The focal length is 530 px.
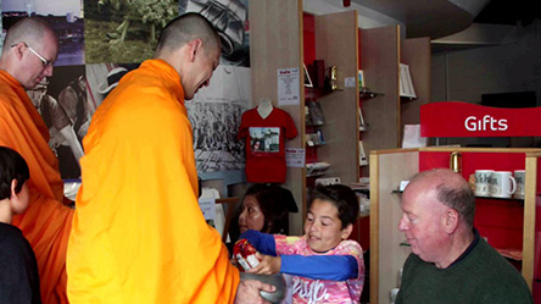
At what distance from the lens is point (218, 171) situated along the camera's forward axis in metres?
5.16

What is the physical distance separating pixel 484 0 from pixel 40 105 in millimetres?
7807

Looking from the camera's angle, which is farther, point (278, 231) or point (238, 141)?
point (238, 141)

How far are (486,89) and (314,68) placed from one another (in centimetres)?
846

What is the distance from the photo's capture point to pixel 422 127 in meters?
3.14

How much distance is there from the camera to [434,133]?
10.0ft

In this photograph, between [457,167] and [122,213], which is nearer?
[122,213]

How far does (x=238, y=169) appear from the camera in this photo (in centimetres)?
538

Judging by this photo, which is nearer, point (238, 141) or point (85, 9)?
point (85, 9)

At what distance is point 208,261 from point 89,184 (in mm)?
430

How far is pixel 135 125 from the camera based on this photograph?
5.06 ft

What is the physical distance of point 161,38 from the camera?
1.89 meters

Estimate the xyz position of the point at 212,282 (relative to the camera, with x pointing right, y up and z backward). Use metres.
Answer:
(-0.18, -0.40, -1.61)

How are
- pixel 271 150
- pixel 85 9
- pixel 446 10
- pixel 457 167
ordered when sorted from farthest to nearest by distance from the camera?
pixel 446 10
pixel 271 150
pixel 85 9
pixel 457 167

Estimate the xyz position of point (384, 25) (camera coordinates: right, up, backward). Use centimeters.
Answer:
(183, 205, -884)

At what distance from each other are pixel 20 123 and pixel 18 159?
0.24 m

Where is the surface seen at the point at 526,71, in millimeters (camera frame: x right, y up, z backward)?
(5825, 1822, -12608)

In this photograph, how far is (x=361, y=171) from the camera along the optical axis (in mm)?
7241

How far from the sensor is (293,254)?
2.30 metres

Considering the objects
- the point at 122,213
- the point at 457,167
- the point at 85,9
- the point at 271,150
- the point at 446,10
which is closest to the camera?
the point at 122,213

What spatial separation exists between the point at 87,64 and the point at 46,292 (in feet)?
8.83

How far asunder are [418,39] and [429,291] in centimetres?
715

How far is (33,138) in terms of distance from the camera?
7.27 ft
